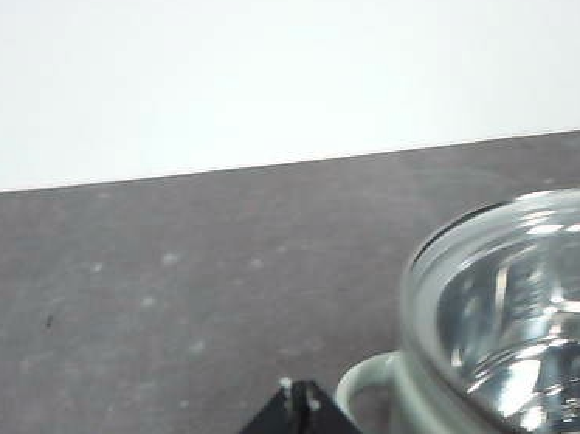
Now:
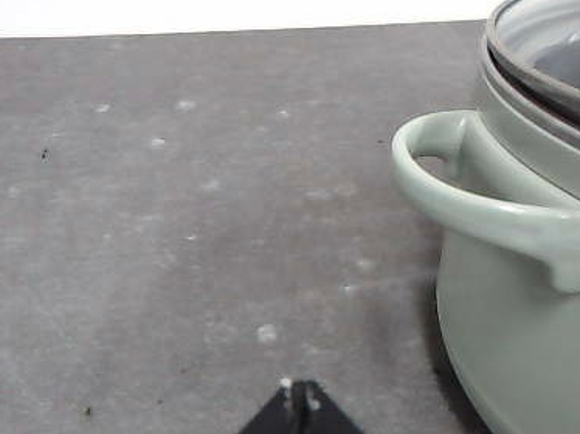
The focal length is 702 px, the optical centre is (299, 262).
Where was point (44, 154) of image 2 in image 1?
[48, 322]
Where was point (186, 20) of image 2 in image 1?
[165, 165]
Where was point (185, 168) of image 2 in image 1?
[174, 329]
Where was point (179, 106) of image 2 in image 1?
[164, 260]
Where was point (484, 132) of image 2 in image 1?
[404, 380]
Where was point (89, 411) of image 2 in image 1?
out of view
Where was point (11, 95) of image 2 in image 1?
[14, 257]
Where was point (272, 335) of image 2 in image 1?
out of view
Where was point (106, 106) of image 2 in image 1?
[99, 264]
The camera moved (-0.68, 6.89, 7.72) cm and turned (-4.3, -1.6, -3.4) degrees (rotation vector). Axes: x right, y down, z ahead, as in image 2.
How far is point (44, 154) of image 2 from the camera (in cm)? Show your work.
Match in image 1: (48, 322)
Lens distortion: small
Corrected for the turn = (48, 322) rotated by (4.3, 1.6, 3.4) degrees = (69, 255)
Parallax in y = 255 − 154 = 101 px
Pixels from centre = 255 − 262 = -7 px
Depth = (focal length × move down − pixels from centre × move ahead) ÷ parallax = (702 × 6.89 − (-7) × 7.72) ÷ 101 = (4836.78 − (-54.04)) ÷ 101 = 4890.82 ÷ 101 = 48.4 cm
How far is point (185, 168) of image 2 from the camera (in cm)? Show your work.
Match in image 1: (174, 329)
Lens distortion: small
Corrected for the turn = (174, 329) rotated by (4.3, 1.6, 3.4) degrees = (192, 269)
Parallax in y = 269 − 168 = 101 px
Pixels from centre = 269 − 262 = 7 px
Depth = (focal length × move down − pixels from centre × move ahead) ÷ parallax = (702 × 6.89 − 7 × 7.72) ÷ 101 = (4836.78 − 54.04) ÷ 101 = 4782.74 ÷ 101 = 47.4 cm
